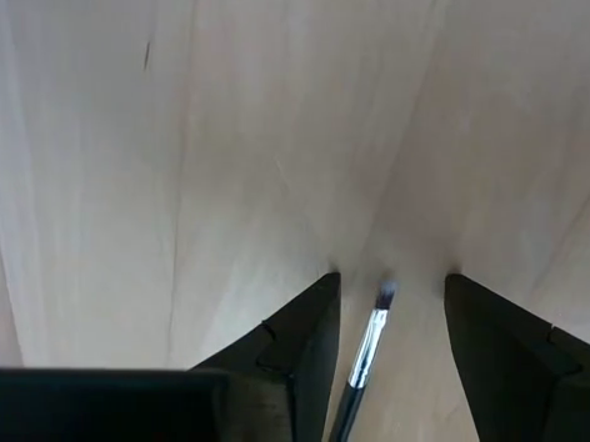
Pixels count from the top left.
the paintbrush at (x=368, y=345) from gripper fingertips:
0.019 m.
